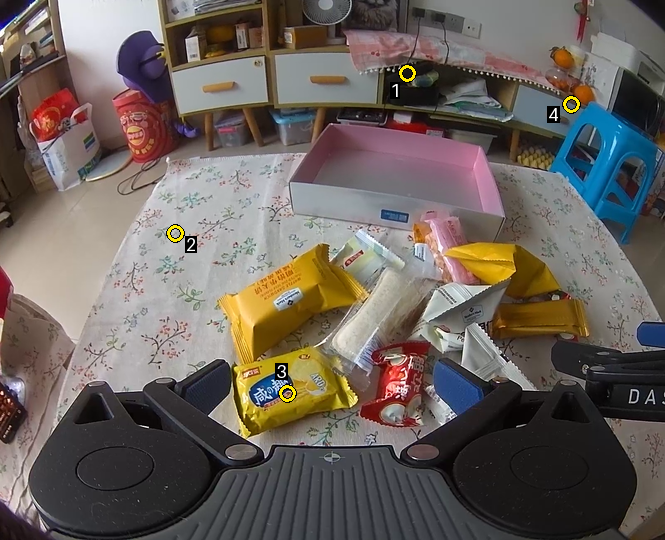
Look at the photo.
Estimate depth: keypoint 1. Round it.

34 inches

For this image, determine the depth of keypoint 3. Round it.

9 inches

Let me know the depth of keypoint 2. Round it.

14 inches

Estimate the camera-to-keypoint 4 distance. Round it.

33 inches

